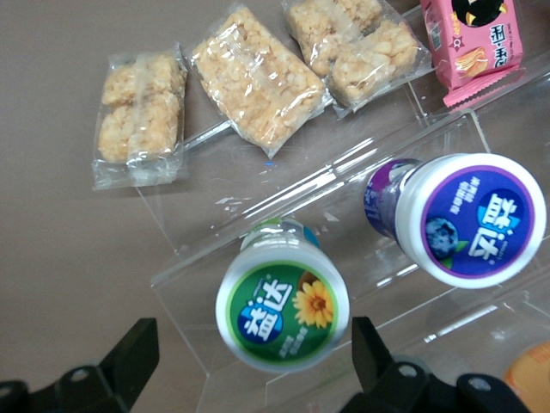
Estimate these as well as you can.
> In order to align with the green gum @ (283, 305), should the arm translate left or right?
right
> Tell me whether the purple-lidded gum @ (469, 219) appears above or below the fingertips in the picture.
above
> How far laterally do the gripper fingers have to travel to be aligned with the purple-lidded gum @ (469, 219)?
right: 3.3 in
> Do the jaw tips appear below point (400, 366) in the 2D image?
no
